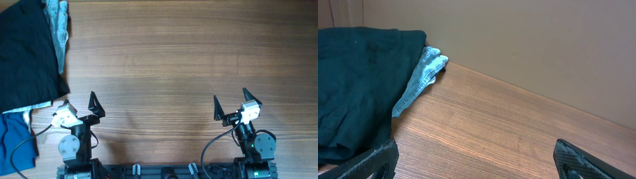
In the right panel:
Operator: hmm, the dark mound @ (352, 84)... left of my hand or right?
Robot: Left
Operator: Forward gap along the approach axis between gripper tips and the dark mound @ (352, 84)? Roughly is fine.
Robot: 16 cm
